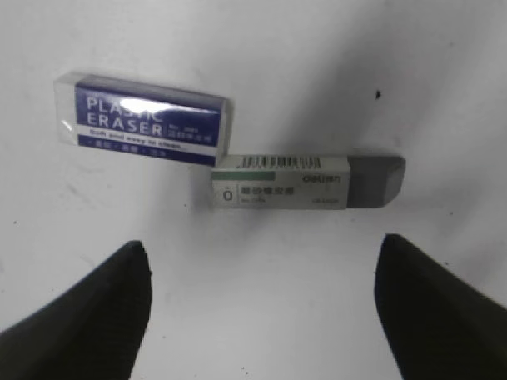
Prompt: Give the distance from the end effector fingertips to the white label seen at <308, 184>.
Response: ~0.034 metres

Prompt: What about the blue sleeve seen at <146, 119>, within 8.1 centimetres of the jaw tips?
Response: yes

